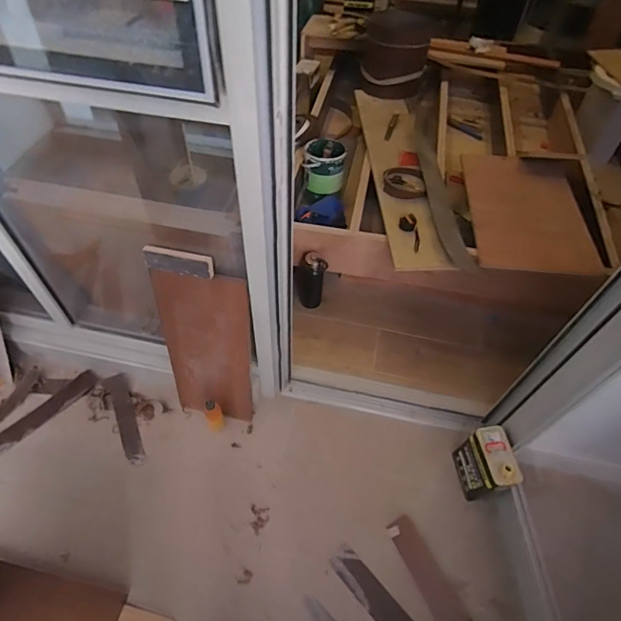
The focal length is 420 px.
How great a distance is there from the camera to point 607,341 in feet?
2.943

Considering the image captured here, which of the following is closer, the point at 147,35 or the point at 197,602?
the point at 147,35

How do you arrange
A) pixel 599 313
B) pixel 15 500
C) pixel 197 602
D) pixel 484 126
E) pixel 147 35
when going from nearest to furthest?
pixel 147 35, pixel 599 313, pixel 197 602, pixel 15 500, pixel 484 126

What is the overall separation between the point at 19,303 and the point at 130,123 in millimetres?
831

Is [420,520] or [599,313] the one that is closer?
[599,313]

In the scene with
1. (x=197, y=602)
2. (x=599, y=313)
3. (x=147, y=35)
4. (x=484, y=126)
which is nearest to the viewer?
(x=147, y=35)

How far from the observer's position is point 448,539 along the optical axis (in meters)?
1.290

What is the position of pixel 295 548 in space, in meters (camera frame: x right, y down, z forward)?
(-0.045, 0.695, 1.230)

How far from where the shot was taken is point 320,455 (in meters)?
1.391

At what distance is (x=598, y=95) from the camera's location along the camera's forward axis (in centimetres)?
194.8

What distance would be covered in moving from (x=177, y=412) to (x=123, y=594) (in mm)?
529

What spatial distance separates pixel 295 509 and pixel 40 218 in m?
1.389

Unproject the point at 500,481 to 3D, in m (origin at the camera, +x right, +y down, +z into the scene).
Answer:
(0.511, 0.461, 1.150)

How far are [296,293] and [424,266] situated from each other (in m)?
0.509

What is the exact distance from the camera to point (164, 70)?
64.1 centimetres

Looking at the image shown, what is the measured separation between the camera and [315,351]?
163.5 cm

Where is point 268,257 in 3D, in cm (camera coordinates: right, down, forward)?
(-9.9, -12.2, 98.4)

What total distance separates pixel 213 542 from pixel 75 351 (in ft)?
2.691

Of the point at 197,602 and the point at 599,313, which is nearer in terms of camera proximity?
the point at 599,313

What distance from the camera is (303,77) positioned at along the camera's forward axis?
2.027 meters

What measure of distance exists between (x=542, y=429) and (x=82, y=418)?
143.3 cm

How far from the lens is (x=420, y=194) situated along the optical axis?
155.8 centimetres

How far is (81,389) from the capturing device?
4.913 ft
